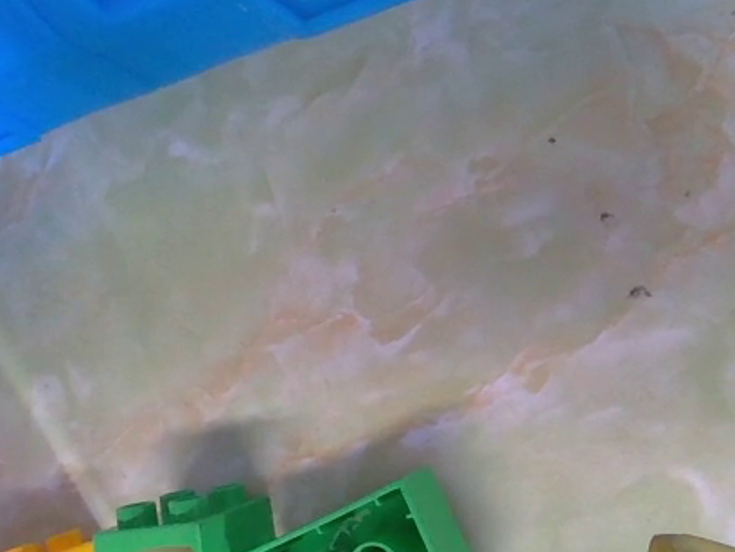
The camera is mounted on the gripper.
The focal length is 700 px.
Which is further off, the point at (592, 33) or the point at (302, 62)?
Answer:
The point at (302, 62).
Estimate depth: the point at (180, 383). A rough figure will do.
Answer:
About 20cm.
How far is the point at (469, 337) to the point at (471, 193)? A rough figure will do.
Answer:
About 4cm.
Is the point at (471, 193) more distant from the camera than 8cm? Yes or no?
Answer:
Yes.
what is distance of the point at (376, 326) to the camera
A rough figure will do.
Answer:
About 18cm.
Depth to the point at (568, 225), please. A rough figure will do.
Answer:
About 16cm.
